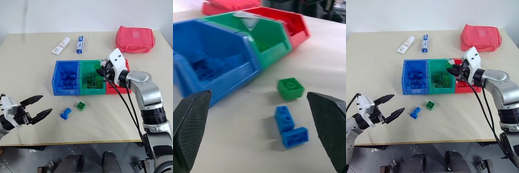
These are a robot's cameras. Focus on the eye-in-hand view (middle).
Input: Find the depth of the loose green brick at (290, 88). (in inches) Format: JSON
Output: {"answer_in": 9.0}
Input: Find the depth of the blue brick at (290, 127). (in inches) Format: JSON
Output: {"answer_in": 6.9}
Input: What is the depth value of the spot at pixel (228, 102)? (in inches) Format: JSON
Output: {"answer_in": 8.5}
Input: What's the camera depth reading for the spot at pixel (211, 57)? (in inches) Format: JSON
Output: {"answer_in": 11.6}
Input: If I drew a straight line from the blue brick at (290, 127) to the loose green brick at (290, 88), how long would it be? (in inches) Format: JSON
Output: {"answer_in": 2.9}
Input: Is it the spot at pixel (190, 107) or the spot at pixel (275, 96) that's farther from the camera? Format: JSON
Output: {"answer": "spot at pixel (275, 96)"}
